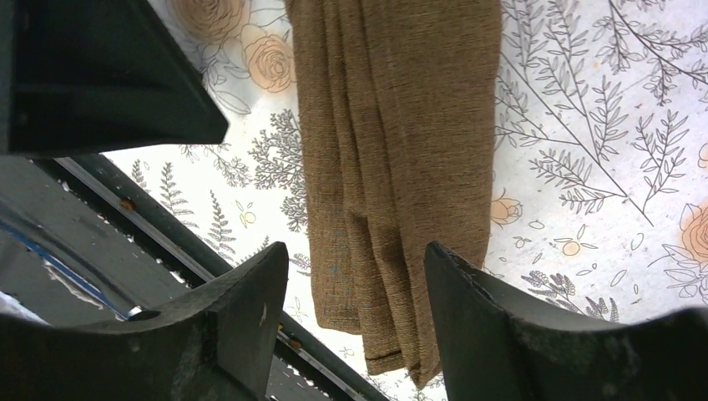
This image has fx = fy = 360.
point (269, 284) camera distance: 12 centimetres
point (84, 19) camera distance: 11 centimetres
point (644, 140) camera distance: 17 centimetres
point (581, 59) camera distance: 16 centimetres
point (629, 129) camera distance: 17 centimetres
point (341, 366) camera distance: 27 centimetres
